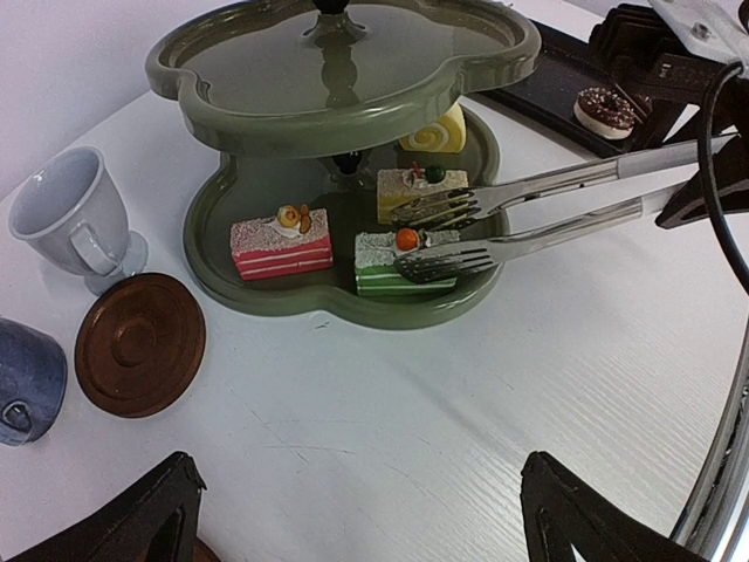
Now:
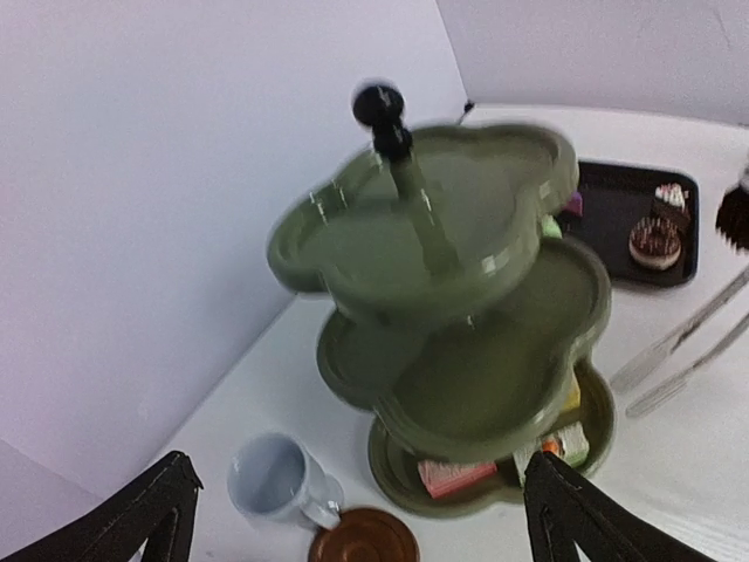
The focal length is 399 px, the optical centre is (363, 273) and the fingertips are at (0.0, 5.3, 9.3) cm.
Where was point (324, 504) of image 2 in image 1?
[101, 240]
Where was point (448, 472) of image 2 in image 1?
[265, 242]
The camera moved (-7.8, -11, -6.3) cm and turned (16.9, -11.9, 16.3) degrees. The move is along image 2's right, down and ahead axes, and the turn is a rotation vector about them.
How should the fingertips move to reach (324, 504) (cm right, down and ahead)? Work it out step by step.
Match in image 1: (101, 240)
Lens distortion: too large to triangulate
Depth ≈ 30.5 cm
Right of the camera ≈ -3.4 cm
Down from the camera ≈ 19.9 cm
Offset = (right, down, depth) − fingertips = (-3.4, 19.9, 30.5) − (0.0, 5.3, 9.3) = (-3.4, 14.6, 21.2) cm
Between the fingers? no
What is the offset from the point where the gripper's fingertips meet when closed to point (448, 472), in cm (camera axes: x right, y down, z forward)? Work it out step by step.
Match in image 1: (265, 242)
Lens distortion: too large to triangulate
Depth ≈ 31.7 cm
Right of the camera ≈ 7.5 cm
Down from the camera ≈ 17.5 cm
Offset = (right, down, depth) − fingertips = (7.5, 17.5, 31.7) − (0.0, 5.3, 9.3) = (7.5, 12.2, 22.4) cm
Between the fingers? no
